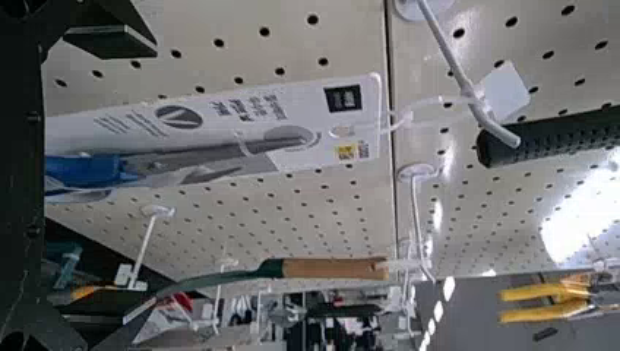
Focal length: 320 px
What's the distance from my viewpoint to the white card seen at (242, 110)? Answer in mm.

117

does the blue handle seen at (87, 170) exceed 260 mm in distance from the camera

No.

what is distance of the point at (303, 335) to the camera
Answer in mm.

2194

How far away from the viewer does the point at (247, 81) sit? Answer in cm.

21.4

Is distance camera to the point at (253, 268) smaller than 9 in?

No.

